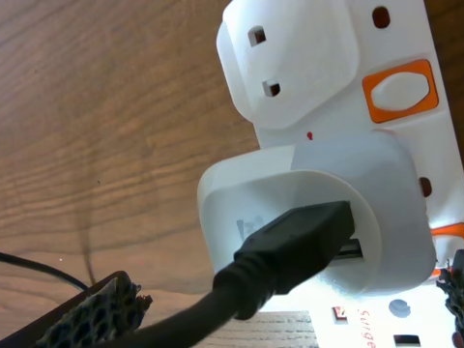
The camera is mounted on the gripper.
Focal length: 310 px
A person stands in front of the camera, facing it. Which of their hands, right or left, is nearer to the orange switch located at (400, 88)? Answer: Left
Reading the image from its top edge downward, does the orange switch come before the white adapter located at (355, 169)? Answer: Yes
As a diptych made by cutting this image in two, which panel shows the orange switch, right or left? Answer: Right
